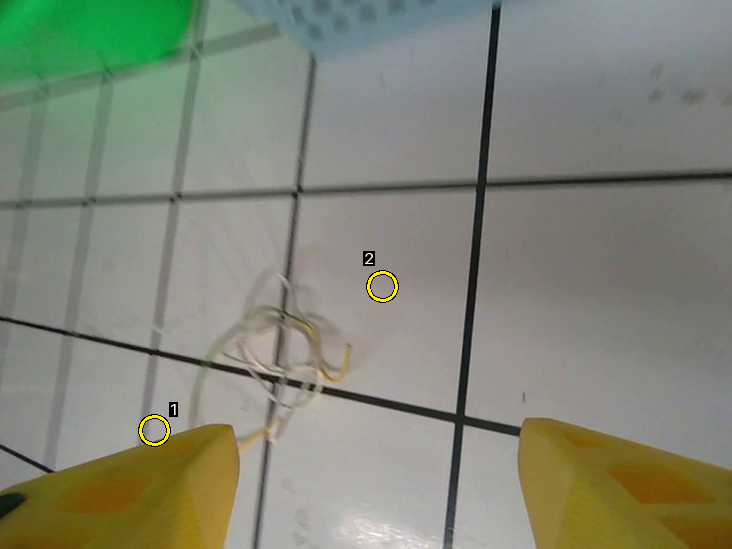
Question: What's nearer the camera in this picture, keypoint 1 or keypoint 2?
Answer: In the comparison between keypoint 1 and keypoint 2, the closer to the camera is keypoint 2.

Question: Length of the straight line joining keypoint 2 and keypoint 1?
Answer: The straight-line distance between keypoint 2 and keypoint 1 is 17.7 cm.

